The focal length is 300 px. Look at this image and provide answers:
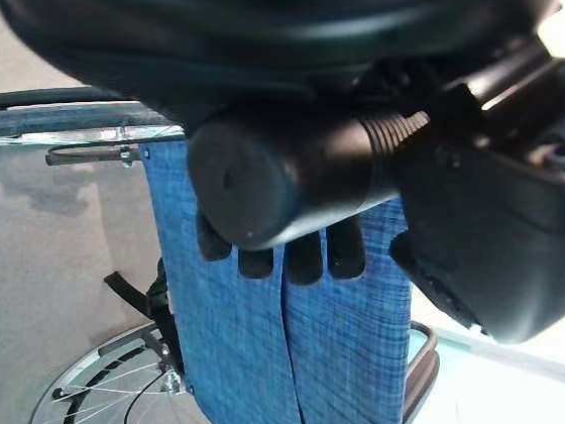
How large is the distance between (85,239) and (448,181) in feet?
2.838

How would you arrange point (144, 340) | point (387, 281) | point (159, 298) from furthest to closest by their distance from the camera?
point (144, 340), point (159, 298), point (387, 281)

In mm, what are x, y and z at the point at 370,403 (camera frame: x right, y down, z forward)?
(78, 169, 261)

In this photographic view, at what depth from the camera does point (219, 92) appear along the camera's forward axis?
67 millimetres

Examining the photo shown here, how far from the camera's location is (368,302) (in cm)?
24.8

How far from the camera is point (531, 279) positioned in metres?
0.059

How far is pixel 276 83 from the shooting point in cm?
6.4

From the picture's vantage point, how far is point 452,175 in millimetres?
65

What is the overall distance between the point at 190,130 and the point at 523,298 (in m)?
0.085

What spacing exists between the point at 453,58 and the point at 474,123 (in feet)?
0.045

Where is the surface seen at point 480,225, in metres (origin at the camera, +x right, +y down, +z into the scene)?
(0.041, 0.003, 0.063)

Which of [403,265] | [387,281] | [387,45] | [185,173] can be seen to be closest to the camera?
[387,45]

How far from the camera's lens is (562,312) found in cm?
5.9

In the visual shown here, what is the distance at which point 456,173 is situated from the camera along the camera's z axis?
6.4cm

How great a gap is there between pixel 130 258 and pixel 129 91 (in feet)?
2.860

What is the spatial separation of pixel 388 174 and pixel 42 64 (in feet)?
2.674

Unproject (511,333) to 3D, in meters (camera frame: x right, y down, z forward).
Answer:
(0.051, 0.027, 0.066)

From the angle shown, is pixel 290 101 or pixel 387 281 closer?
pixel 290 101

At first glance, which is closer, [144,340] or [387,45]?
[387,45]

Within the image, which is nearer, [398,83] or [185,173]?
[398,83]

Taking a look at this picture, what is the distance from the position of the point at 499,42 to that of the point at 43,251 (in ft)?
2.850

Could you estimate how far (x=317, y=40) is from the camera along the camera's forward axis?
55mm

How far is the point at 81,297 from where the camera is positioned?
0.750 meters
